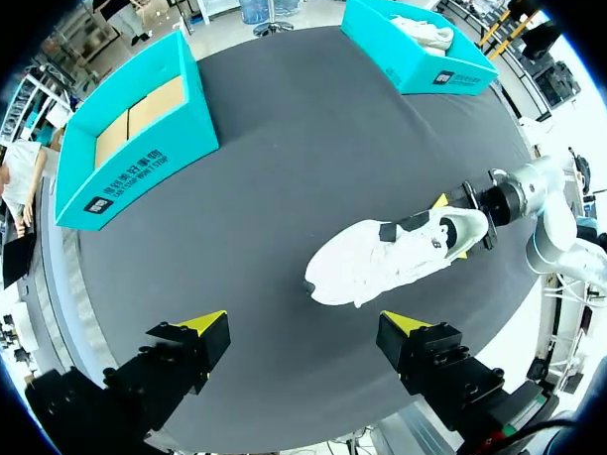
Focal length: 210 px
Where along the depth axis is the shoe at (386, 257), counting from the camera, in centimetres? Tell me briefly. From the viewpoint of this photo, the shoe at (386, 257) is 25.3 centimetres away.
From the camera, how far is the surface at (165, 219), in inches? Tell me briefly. In camera coordinates, the surface at (165, 219) has a depth of 12.7 inches.
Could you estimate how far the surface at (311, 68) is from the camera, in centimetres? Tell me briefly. The distance between the lens and the surface at (311, 68) is 36.5 centimetres.
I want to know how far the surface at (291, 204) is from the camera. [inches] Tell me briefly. In camera coordinates, the surface at (291, 204) has a depth of 13.1 inches.
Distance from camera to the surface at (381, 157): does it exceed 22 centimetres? yes
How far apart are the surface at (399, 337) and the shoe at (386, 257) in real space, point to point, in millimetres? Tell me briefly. The 3D distance between the surface at (399, 337) and the shoe at (386, 257) comes to 187 millimetres.
